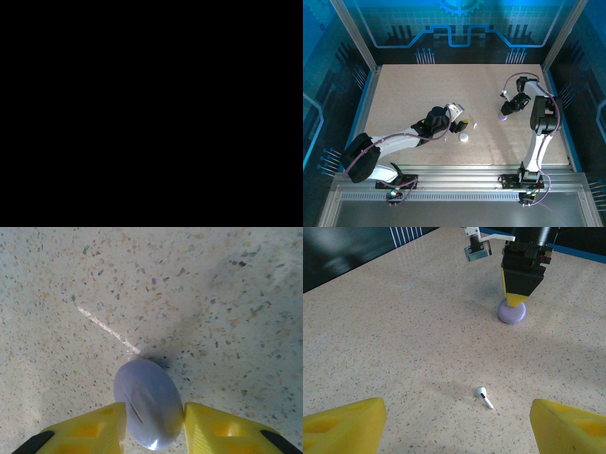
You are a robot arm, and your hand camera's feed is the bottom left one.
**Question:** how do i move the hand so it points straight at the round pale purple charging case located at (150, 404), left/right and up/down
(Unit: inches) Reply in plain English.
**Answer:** Move 0.1 inches to the left and 0.4 inches up to align with the round pale purple charging case located at (150, 404).

